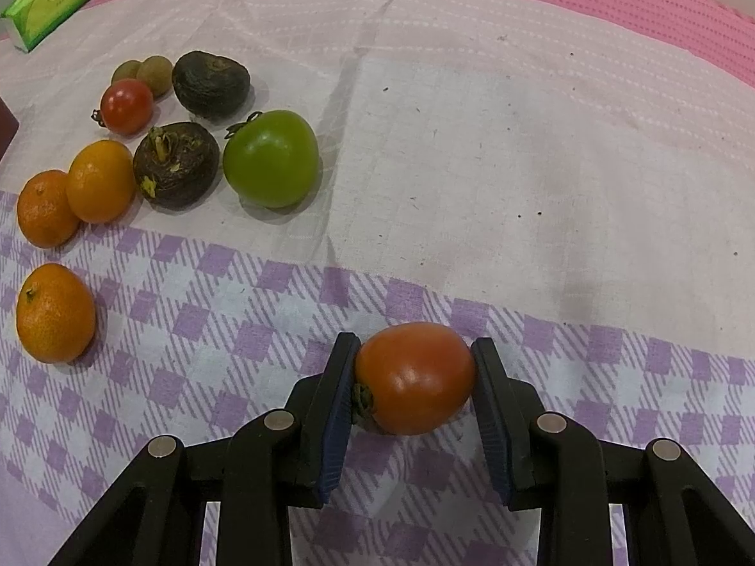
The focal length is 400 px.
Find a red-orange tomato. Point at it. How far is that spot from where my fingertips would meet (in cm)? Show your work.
Where the fingertips would meet: at (416, 354), depth ≈ 12.9 cm
Red-orange tomato: at (416, 371), depth ≈ 9.8 cm
Forward = object depth - fingertip depth = 9.8 - 12.9 = -3.1 cm
Right of the fingertips ≈ 0.0 cm
Down from the fingertips ≈ -0.4 cm
Straight-line distance = sqrt(forward^2 + right^2 + down^2) = sqrt((-3.1)^2 + 0.0^2 + (-0.4)^2) = 3.1 cm
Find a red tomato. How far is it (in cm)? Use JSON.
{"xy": [128, 102], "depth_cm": 15.5}
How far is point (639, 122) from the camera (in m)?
0.183
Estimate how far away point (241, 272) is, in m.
0.137
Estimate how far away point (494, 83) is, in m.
0.187
